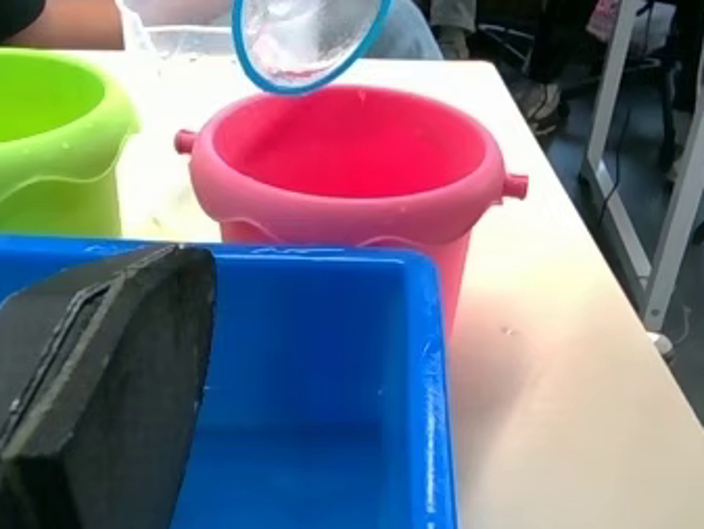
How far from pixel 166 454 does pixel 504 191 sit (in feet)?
0.767

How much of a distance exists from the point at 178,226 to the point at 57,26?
51.9cm

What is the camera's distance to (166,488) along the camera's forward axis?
81mm

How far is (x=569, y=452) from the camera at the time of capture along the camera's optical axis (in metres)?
0.295

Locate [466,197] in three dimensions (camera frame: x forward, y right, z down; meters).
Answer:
(0.275, 0.039, -0.022)

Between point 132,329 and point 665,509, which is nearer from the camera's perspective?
point 132,329

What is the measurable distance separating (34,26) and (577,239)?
2.081 feet

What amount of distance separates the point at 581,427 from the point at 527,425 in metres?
0.021

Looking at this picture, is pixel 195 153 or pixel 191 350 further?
pixel 195 153

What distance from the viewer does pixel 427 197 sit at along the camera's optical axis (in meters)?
0.270

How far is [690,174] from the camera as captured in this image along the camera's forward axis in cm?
128.4

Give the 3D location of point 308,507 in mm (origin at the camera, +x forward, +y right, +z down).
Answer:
(252, -14, 75)

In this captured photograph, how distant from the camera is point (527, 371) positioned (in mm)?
338

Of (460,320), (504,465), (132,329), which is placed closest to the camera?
(132,329)

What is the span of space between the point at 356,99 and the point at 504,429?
144 mm

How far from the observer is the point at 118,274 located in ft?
0.253

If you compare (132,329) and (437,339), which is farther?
(437,339)

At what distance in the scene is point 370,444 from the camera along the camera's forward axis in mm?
277

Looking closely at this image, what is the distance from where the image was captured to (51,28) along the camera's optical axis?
841 mm

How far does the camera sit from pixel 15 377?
0.064m

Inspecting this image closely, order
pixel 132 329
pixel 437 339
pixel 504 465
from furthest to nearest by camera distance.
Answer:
pixel 504 465 > pixel 437 339 > pixel 132 329

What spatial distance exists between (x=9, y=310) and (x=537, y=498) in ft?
0.772

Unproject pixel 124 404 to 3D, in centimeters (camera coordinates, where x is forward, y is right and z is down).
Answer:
(6.9, -1.9, 1.2)
